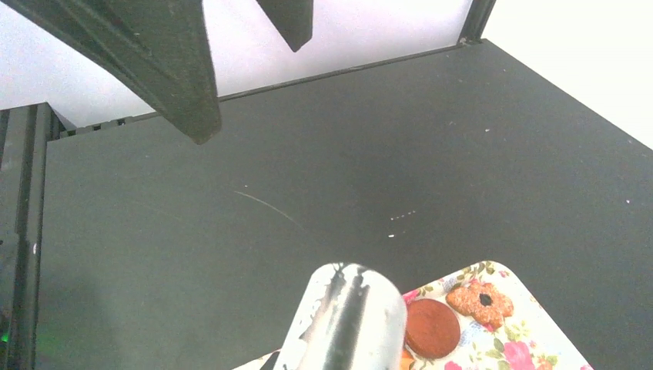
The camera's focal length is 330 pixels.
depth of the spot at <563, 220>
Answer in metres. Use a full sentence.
The camera is separated from the spot at <563, 220> by 0.358 m.
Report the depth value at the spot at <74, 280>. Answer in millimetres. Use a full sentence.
The spot at <74, 280> is at a depth of 288 mm.
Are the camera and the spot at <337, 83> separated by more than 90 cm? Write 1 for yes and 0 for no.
0
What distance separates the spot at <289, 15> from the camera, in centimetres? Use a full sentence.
From the viewpoint of this photo, the spot at <289, 15> is 16.8 cm away.
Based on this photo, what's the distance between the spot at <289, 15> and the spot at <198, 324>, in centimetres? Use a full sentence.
The spot at <289, 15> and the spot at <198, 324> are 23.9 cm apart.
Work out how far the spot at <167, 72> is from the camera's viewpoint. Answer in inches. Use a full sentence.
In this image, the depth of the spot at <167, 72> is roughly 3.4 in.
